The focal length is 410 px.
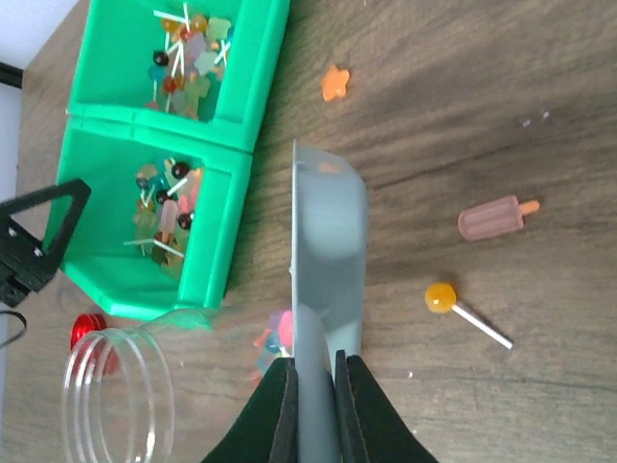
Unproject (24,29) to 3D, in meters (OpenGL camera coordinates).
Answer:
(-0.470, 0.334, -0.671)

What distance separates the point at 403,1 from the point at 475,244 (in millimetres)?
146

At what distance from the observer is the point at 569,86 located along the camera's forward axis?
0.174 meters

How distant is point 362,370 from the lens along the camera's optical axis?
8.2 centimetres

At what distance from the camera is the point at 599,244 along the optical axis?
0.530 ft

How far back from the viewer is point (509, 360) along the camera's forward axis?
0.178 m

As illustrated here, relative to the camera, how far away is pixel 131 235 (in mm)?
379

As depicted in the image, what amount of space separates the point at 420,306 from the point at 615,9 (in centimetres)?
15.2

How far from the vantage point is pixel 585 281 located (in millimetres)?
163

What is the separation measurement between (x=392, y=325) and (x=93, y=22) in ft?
1.084

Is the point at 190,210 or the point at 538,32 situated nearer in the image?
the point at 538,32

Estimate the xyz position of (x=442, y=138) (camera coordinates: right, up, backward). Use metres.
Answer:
(0.069, 0.048, -0.209)

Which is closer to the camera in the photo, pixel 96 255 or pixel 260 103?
pixel 260 103

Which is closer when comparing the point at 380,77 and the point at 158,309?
the point at 380,77

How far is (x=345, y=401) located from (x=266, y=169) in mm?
236

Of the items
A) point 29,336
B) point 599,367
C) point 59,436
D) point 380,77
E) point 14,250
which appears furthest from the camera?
point 29,336

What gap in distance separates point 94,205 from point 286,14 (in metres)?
0.231

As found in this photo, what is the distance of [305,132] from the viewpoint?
0.890 ft

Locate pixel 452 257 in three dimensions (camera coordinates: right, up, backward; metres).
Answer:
(0.071, -0.013, -0.200)

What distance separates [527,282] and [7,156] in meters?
0.877

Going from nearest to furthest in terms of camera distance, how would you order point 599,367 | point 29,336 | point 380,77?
point 599,367, point 380,77, point 29,336

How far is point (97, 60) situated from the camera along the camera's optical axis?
33.8 cm

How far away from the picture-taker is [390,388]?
0.702ft
